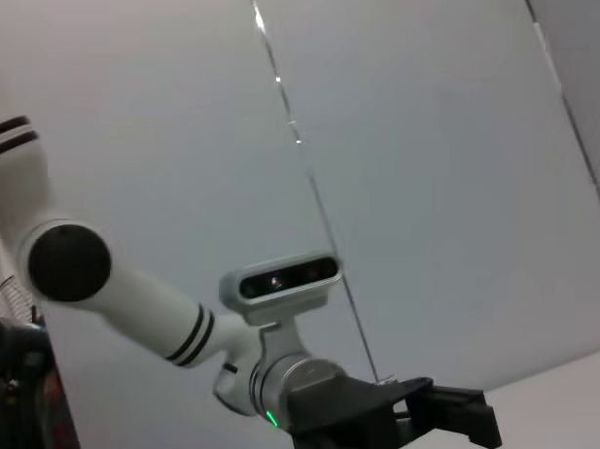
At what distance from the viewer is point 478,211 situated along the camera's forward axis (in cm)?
88.8

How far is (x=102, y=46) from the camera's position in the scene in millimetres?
850

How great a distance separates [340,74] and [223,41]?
18.0 centimetres

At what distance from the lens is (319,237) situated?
33.77 inches

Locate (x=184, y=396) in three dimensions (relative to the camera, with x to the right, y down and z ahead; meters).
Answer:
(-0.157, 0.234, 0.806)

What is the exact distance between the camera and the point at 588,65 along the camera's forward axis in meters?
0.843

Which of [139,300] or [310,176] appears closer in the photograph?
[139,300]

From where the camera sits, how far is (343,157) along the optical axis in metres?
0.874

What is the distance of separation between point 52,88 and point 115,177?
0.497ft

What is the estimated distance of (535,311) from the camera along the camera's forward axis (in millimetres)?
885

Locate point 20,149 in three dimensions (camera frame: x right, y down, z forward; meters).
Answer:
(-0.216, -0.058, 0.460)

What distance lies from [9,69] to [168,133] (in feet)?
0.769

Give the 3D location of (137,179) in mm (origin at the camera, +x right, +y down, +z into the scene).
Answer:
(-229, -64, 835)

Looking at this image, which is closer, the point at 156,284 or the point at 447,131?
the point at 156,284

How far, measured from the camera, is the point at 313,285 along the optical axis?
482mm

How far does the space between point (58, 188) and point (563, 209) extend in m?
0.739

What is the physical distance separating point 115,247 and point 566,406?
0.624m

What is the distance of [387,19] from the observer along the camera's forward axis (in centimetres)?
90.2

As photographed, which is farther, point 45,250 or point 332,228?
point 332,228

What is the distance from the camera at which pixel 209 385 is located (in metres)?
0.809

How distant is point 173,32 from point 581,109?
61.6 cm
